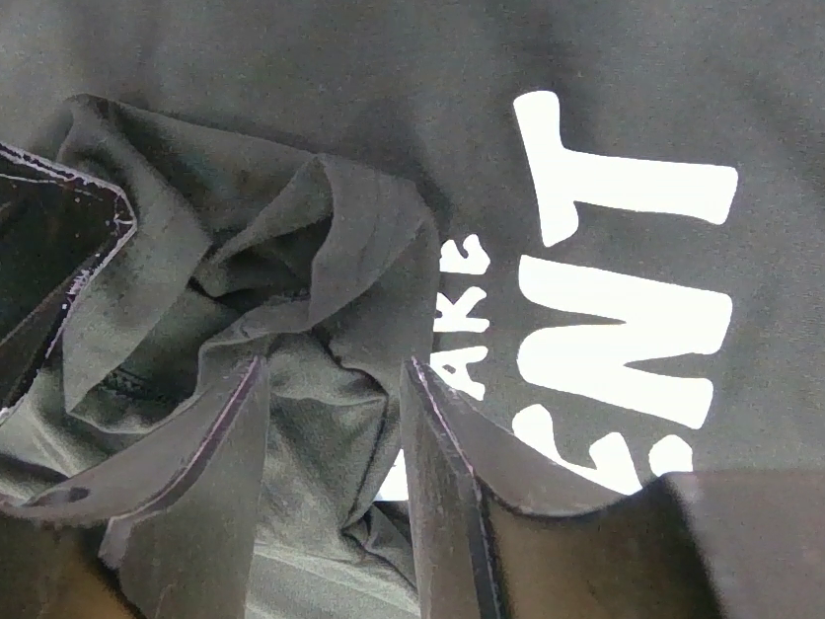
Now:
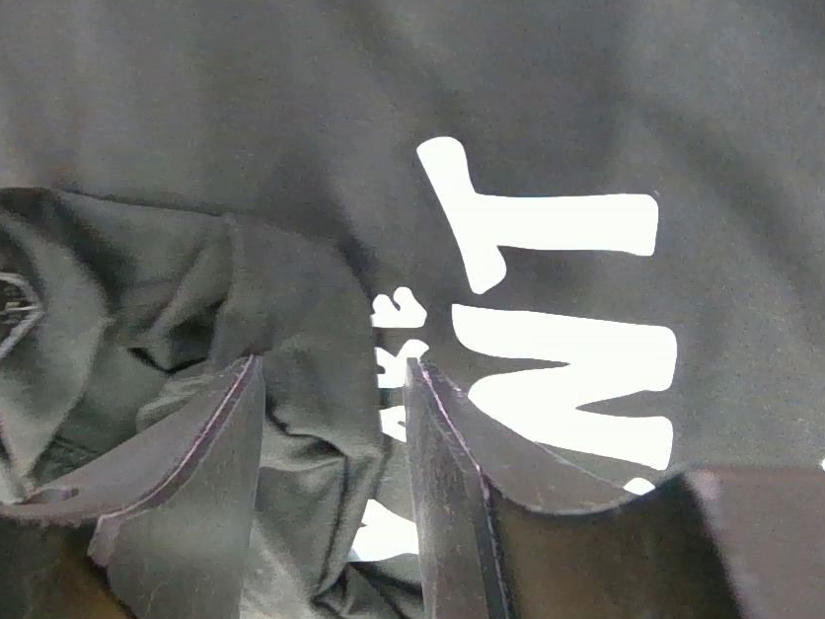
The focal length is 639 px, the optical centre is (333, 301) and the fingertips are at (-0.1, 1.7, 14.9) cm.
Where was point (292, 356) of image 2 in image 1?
[356, 295]
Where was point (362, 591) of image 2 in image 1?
[384, 528]
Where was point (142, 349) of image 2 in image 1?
[197, 278]
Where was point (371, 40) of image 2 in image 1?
out of view
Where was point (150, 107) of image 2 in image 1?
[238, 28]
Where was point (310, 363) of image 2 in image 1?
[372, 303]
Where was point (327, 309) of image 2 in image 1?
[396, 248]
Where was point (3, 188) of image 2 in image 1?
[82, 94]
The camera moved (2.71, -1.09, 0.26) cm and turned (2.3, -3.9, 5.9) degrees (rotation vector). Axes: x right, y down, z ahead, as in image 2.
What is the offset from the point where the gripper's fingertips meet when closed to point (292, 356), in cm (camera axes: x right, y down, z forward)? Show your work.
In image 1: (356, 295)
Lens distortion: small
Without the rotation = (356, 295) rotated by (-2.3, 3.9, -5.9) degrees = (400, 316)
Parallax in x = 400 - 292 = 108 px
Pixels from centre = 400 - 333 = 67 px
Depth = (focal length × move right - pixels from centre × move ahead) / parallax = (639 × 2.71 - 67 × 0.26) / 108 = (1731.69 - 17.42) / 108 = 1714.27 / 108 = 15.9 cm
Right of the camera = (x - centre x) × depth / focal length = (292 - 333) × 15.9 / 639 = -1.0 cm
Down from the camera = (y - centre y) × depth / focal length = (356 - 301) × 15.9 / 639 = 1.4 cm
Offset = (right, down, depth) - fingertips = (-1.0, 1.4, 15.9) - (-0.1, 1.7, 14.9) = (-0.9, -0.3, 1.0) cm
Between the fingers? maybe
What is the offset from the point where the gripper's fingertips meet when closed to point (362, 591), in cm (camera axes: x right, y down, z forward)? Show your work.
In image 1: (384, 528)
Lens distortion: small
Without the rotation = (384, 528) rotated by (-2.3, 3.9, -5.9) degrees = (454, 551)
Parallax in x = 454 - 362 = 92 px
Pixels from centre = 454 - 333 = 121 px
Depth = (focal length × move right - pixels from centre × move ahead) / parallax = (639 × 2.71 - 121 × 0.26) / 92 = (1731.69 - 31.46) / 92 = 1700.23 / 92 = 18.5 cm
Right of the camera = (x - centre x) × depth / focal length = (362 - 333) × 18.5 / 639 = 0.8 cm
Down from the camera = (y - centre y) × depth / focal length = (591 - 301) × 18.5 / 639 = 8.4 cm
Offset = (right, down, depth) - fingertips = (0.8, 8.4, 18.5) - (-0.1, 1.7, 14.9) = (0.9, 6.7, 3.6) cm
Between the fingers? no
